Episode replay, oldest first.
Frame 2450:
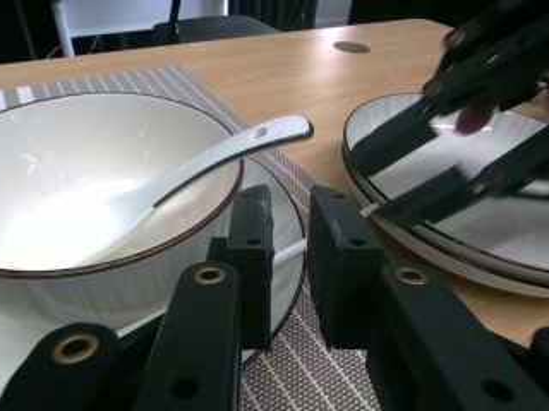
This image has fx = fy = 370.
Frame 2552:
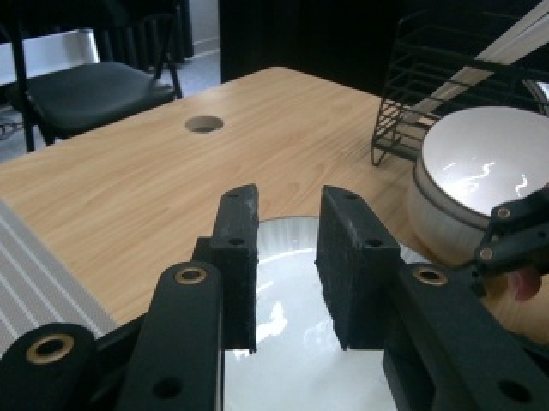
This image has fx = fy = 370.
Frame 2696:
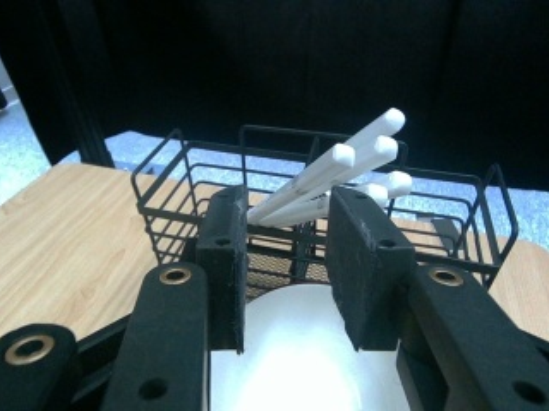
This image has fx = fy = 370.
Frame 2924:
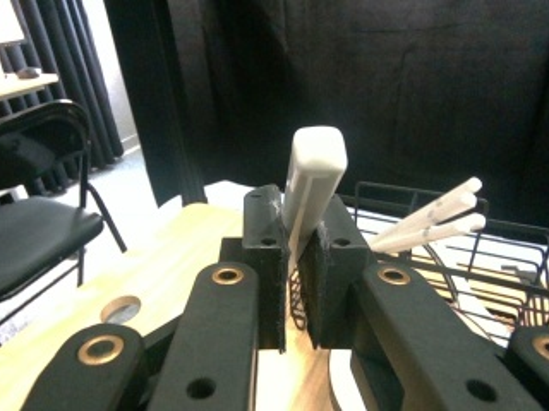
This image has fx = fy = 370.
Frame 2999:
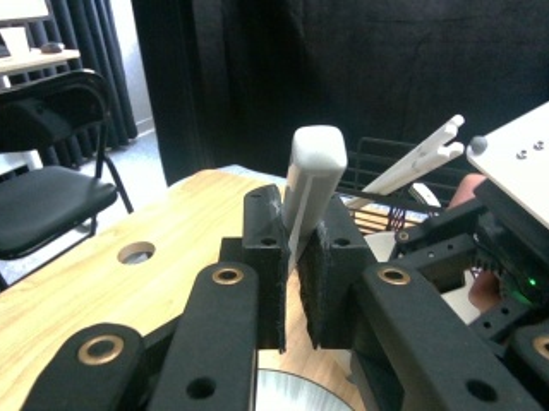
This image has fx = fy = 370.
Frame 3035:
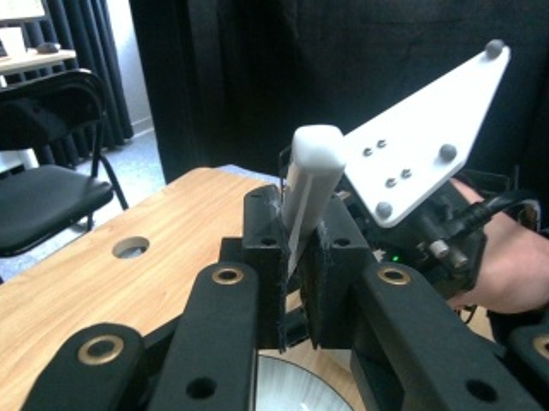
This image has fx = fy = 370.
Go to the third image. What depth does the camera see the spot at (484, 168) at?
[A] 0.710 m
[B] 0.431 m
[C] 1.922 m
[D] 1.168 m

[D]

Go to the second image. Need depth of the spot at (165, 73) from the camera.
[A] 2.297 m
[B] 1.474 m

[A]

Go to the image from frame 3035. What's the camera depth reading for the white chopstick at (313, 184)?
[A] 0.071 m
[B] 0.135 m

[A]

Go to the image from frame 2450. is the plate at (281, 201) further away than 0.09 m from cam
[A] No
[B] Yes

[B]

